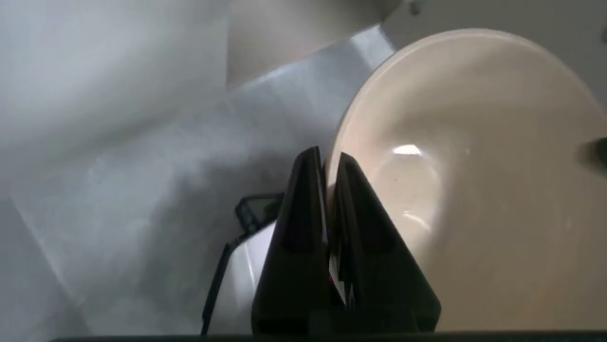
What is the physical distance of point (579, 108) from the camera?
0.138 meters

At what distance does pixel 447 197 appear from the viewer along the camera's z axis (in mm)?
181

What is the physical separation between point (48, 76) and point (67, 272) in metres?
0.500

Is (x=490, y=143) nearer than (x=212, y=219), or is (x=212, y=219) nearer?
(x=490, y=143)

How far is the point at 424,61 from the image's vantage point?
13.3 cm

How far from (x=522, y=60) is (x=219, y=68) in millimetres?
386

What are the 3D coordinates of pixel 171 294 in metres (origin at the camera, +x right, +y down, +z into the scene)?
(-0.280, 0.250, 0.652)

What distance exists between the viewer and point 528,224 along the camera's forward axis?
0.163 meters

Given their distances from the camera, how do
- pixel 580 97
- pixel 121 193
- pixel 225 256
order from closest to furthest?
pixel 580 97
pixel 225 256
pixel 121 193

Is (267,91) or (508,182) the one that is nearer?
(508,182)

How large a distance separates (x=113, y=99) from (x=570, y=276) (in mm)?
423

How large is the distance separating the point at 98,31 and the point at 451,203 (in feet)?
0.905

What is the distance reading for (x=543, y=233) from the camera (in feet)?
0.521

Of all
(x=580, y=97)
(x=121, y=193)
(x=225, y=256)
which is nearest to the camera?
(x=580, y=97)

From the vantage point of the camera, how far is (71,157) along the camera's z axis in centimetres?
46.6

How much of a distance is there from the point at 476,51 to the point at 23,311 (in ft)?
2.194

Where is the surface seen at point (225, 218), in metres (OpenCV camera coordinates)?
(-0.172, 0.093, 0.680)

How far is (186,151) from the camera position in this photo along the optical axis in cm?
65.8

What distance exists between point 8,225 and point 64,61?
46.7cm

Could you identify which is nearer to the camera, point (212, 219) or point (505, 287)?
point (505, 287)

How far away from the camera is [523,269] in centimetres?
15.9

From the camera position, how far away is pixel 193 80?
0.426m

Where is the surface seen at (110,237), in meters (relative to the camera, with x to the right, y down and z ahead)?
(-0.387, 0.125, 0.615)
